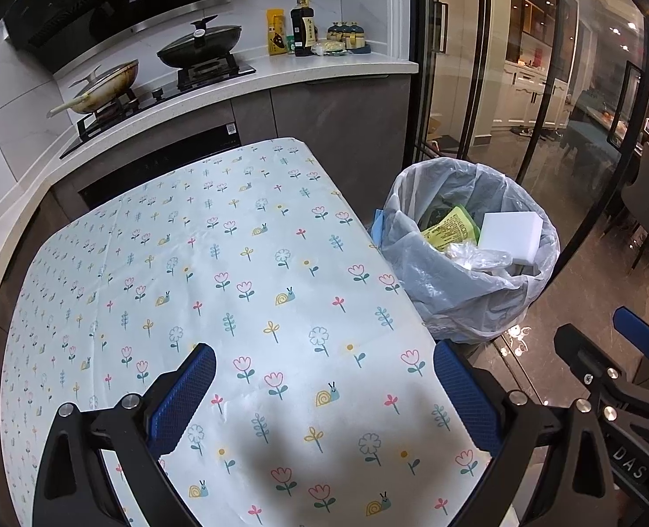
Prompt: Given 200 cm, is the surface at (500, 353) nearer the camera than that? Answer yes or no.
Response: Yes.

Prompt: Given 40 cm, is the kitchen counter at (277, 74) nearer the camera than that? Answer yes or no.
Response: No.

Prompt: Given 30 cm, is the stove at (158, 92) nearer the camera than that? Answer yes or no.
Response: No.

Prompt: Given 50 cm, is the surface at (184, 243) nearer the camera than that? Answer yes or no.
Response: Yes.

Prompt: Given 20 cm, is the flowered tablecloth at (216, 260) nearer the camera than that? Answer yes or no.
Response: No.

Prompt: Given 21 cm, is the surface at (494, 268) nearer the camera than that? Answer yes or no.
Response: No.

